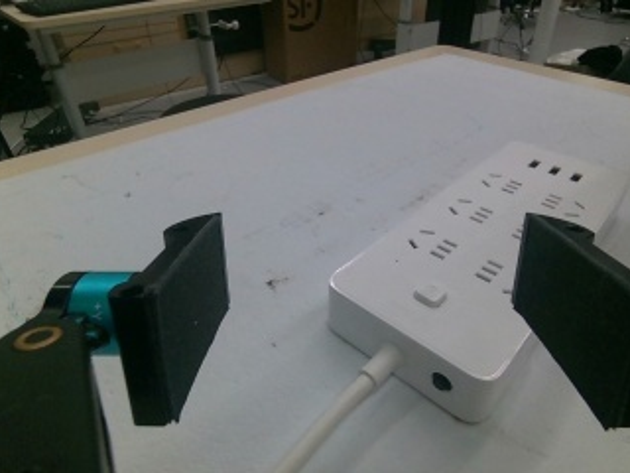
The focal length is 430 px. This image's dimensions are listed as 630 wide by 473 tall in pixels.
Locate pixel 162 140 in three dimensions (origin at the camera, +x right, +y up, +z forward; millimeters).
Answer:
(-144, 90, 409)

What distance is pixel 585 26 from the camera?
9.090ft

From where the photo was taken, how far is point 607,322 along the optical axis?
0.074 m

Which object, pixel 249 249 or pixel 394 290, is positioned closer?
pixel 394 290

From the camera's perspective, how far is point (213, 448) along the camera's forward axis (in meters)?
0.172

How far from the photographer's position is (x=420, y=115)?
1.458 ft

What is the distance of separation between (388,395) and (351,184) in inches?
7.19

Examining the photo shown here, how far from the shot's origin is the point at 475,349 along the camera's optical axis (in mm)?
168

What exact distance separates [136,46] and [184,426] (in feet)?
7.362

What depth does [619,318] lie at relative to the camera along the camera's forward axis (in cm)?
7.1

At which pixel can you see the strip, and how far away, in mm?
[487,261], 210 mm

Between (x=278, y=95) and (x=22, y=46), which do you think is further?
(x=22, y=46)

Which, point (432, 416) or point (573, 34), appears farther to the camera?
point (573, 34)

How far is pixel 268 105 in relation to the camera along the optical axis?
1.562ft

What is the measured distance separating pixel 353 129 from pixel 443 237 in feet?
0.722

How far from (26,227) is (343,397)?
25.6 cm

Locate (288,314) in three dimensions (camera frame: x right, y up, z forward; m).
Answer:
(-0.014, -0.041, 0.227)

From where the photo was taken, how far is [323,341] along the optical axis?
0.211 m
